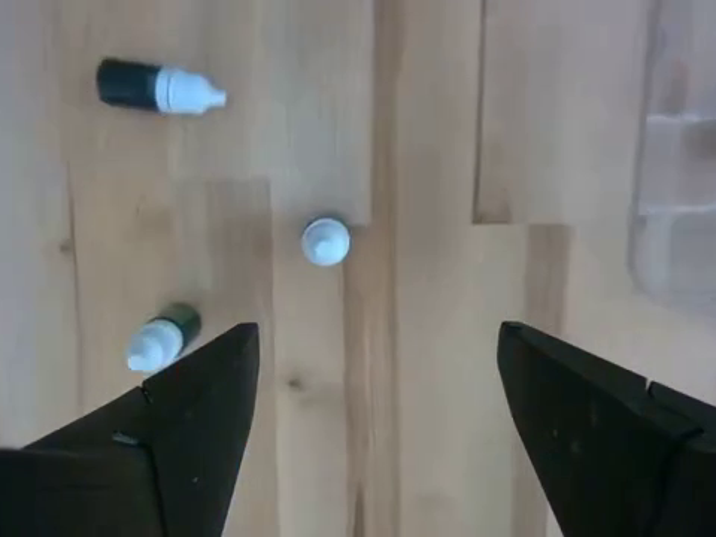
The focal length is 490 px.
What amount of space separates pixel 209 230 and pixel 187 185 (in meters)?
0.021

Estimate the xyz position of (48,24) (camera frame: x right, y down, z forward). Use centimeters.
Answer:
(-12.9, -10.1, 19.5)

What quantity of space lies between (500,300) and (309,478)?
0.408ft

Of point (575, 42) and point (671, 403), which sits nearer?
point (671, 403)

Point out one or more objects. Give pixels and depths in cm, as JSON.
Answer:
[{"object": "small upright bottle", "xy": [325, 240], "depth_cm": 17.1}]

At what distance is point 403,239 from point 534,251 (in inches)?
2.28

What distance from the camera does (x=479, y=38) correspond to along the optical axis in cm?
19.9

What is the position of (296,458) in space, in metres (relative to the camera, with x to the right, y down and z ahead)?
(-0.030, 0.091, 0.232)

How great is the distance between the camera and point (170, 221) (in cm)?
21.1

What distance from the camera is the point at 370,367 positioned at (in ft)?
0.736

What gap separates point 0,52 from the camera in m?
0.196

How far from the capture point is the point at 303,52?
199 millimetres

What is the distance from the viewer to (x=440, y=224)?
0.697ft

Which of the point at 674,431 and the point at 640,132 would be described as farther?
the point at 640,132

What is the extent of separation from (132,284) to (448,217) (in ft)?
0.474

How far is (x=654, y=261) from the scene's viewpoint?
0.217 m

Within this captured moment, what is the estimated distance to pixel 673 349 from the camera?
8.83 inches

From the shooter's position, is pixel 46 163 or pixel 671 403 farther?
pixel 46 163
